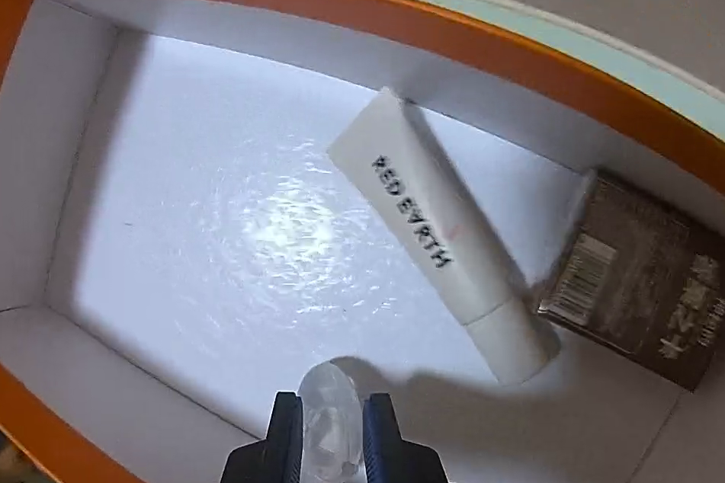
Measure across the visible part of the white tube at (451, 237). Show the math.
Physical span: about 2.5 cm
Edges: (416, 264), (482, 214)
Span in pixels = sqrt((482 - 416)^2 + (264 - 214)^2) = 83 px
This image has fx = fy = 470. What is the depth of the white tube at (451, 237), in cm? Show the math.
Depth = focal length * physical span / span in pixels = 470 * 2.5 / 83 = 14.2 cm
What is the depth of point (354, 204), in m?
0.15
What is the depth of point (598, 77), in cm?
6.5
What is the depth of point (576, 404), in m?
0.13
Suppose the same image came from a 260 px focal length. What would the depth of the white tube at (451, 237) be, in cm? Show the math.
Depth = focal length * physical span / span in pixels = 260 * 2.5 / 83 = 7.8 cm
